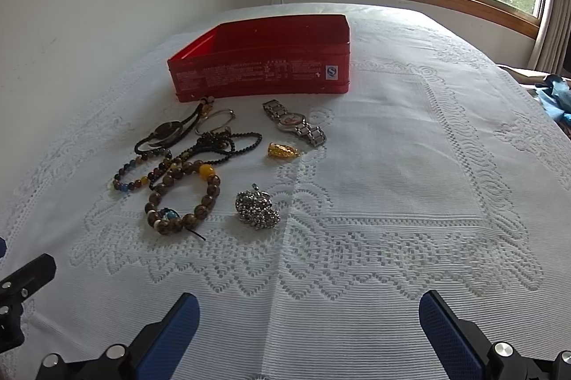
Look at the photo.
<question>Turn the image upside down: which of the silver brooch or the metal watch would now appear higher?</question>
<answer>the silver brooch</answer>
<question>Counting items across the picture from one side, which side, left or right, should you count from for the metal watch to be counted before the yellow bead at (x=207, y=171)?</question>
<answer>right</answer>
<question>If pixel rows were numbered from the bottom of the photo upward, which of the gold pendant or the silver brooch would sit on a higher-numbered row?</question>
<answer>the gold pendant</answer>
